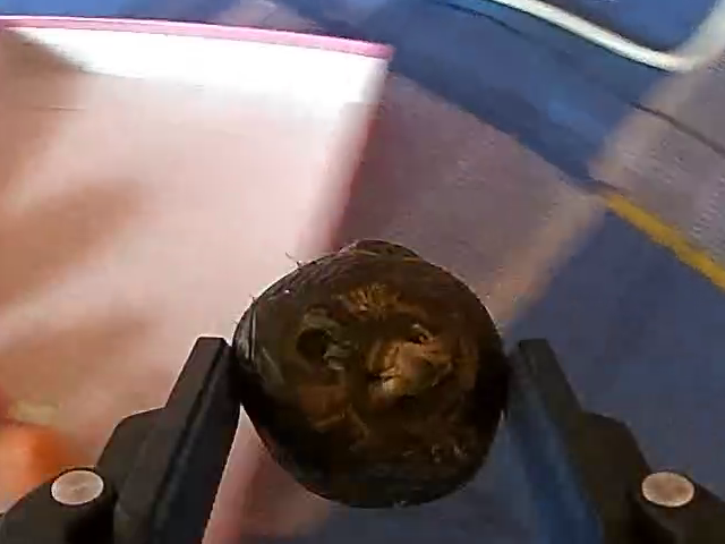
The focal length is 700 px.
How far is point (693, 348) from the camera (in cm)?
19.6
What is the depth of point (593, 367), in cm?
19.6
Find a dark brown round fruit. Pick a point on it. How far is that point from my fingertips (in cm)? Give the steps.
Where the fingertips would meet: at (374, 359), depth ≈ 12.9 cm
Dark brown round fruit: at (374, 387), depth ≈ 9.8 cm
Ahead = object depth - fingertip depth = 9.8 - 12.9 = -3.1 cm
Right of the fingertips ≈ 0.0 cm
Down from the fingertips ≈ -0.5 cm
Distance = sqrt(ahead^2 + right^2 + down^2) = sqrt((-3.1)^2 + 0.0^2 + (-0.5)^2) = 3.1 cm
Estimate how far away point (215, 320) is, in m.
0.210
